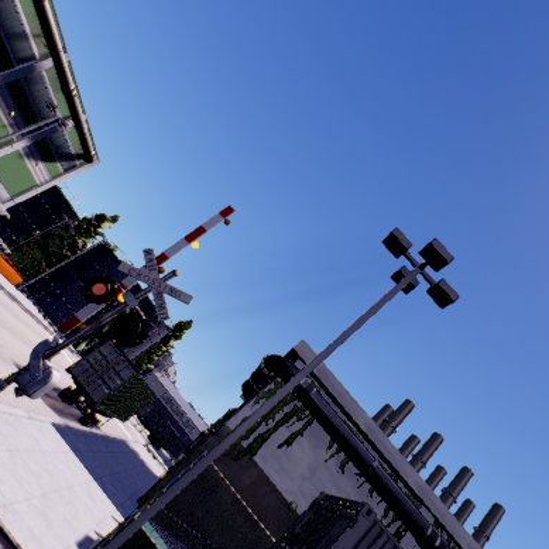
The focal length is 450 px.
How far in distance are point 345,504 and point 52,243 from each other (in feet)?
240

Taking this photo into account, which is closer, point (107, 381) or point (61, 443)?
point (61, 443)

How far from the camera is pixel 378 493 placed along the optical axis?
869 inches

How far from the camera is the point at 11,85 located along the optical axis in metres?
41.7

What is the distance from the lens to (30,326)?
38.6 metres

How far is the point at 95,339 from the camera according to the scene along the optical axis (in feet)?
227

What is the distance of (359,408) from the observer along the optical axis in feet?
77.9

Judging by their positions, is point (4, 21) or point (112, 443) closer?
point (112, 443)

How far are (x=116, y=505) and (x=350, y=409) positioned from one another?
11782 millimetres

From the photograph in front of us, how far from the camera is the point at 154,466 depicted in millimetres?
44850

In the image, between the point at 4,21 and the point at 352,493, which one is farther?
the point at 4,21

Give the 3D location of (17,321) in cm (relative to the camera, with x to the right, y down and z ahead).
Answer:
(-1721, 321, 3367)

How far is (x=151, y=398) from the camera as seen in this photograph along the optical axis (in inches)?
1283

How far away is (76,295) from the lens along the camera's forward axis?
69241 millimetres

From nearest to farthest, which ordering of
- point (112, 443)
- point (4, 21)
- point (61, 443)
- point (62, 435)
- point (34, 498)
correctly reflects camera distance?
point (34, 498), point (61, 443), point (62, 435), point (112, 443), point (4, 21)

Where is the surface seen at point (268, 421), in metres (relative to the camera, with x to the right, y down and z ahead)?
(-0.10, 7.65, 23.78)

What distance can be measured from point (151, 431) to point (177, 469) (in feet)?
176

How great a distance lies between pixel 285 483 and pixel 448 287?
52.4ft

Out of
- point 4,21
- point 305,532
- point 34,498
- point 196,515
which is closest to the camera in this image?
point 305,532

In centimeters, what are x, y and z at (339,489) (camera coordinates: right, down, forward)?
(350, 1108, 2310)

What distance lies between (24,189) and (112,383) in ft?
127

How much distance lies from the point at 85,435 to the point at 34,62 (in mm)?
33534

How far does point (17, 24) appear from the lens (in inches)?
1484
